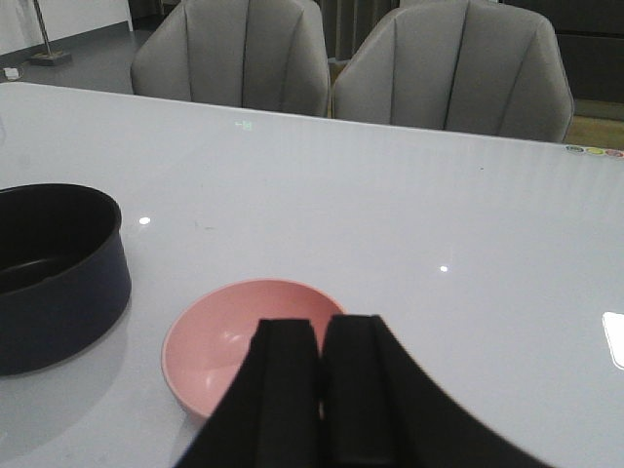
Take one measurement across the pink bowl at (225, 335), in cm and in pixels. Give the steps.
True size ≈ 13.1 cm
Opposite edges: (166, 380), (317, 289)
Apparent size = sqrt((317 - 166)^2 + (380 - 289)^2) = 176 px
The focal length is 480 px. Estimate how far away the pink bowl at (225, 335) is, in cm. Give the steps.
Distance = focal length * true size / apparent size = 480 * 13.1 / 176 = 35.7 cm
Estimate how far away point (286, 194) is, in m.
0.626
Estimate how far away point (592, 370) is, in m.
0.386
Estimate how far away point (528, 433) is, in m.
0.338
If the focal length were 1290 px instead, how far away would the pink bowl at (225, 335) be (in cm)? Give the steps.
Distance = focal length * true size / apparent size = 1290 * 13.1 / 176 = 96.0 cm
